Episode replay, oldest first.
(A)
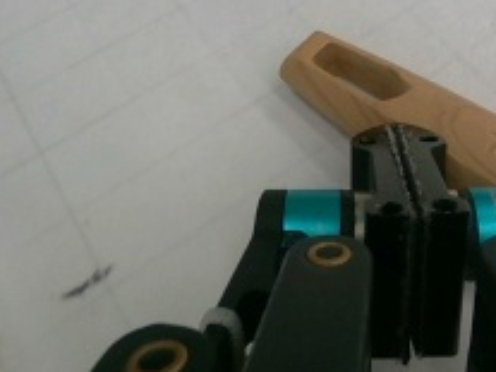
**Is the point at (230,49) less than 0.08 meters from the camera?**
No

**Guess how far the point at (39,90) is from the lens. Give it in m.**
0.139

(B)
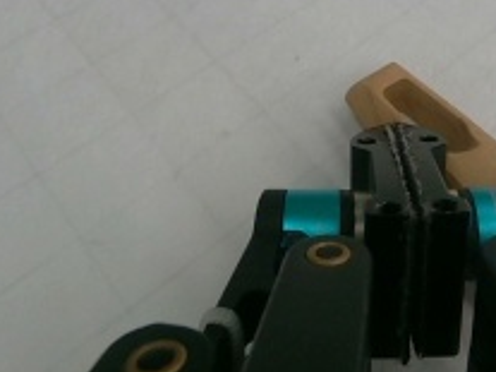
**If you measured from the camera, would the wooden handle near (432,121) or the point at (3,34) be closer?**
wooden handle near (432,121)

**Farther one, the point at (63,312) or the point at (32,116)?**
point at (32,116)

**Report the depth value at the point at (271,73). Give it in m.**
0.126

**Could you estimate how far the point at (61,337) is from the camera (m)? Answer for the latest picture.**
0.107

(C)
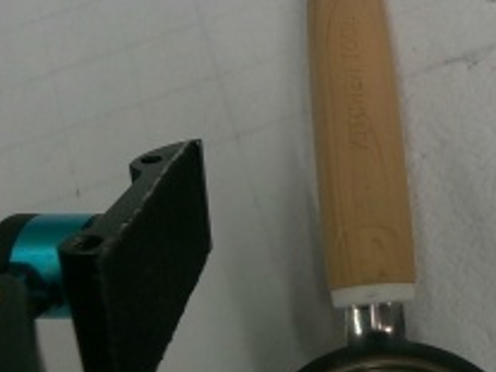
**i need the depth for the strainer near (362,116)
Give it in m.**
0.125

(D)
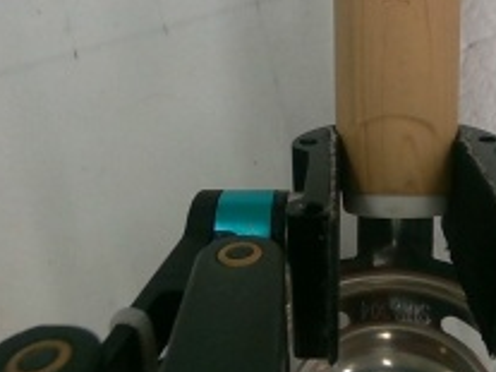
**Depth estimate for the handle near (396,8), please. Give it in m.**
0.085

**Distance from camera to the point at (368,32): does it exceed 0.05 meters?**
Yes

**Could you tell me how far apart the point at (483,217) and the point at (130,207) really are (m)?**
0.086

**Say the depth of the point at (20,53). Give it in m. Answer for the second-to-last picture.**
0.172

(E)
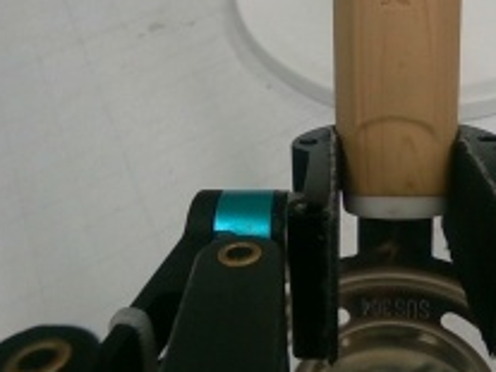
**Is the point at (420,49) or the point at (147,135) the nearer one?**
point at (420,49)

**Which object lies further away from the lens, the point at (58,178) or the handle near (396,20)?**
point at (58,178)

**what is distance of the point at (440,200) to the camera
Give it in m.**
0.097

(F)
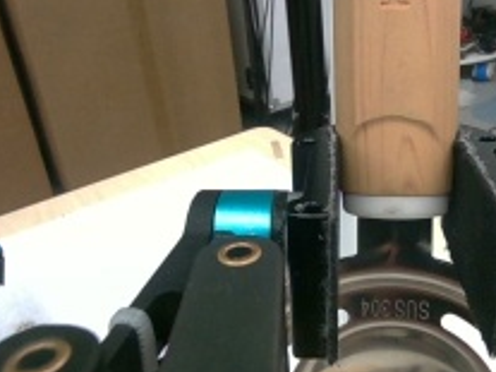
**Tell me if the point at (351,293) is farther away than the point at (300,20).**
No

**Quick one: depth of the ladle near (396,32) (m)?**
0.090

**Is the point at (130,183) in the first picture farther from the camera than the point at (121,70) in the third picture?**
No

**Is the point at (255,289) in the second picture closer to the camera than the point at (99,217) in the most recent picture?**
Yes

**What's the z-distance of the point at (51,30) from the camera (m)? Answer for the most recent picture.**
1.798

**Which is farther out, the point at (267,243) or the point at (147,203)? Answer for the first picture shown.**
point at (147,203)

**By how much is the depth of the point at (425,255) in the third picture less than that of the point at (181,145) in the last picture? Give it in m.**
2.026

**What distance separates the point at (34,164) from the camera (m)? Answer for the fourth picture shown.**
0.139

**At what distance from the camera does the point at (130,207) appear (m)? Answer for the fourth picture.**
0.134

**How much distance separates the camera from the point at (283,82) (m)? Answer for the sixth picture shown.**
2.157

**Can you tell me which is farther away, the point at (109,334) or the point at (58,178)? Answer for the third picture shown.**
point at (58,178)

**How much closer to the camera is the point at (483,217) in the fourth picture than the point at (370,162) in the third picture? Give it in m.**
0.047

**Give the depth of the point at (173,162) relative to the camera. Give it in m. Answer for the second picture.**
0.119

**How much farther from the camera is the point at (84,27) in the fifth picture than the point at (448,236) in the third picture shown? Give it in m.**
0.177

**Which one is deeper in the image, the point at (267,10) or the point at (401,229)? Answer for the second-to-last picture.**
point at (267,10)

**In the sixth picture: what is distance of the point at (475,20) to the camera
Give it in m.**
2.940

